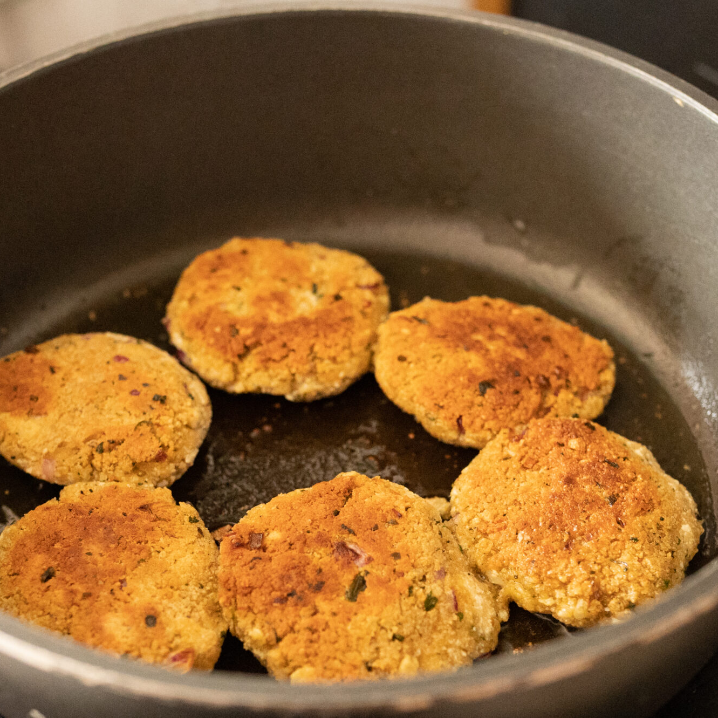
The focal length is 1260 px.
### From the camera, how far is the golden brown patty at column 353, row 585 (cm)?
33.1 cm

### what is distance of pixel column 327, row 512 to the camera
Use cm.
34.9 cm

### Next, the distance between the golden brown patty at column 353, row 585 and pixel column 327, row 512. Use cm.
2.6 cm

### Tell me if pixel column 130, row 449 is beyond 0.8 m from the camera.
no

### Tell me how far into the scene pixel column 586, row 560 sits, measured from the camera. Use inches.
13.4 in

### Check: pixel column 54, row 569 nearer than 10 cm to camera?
no

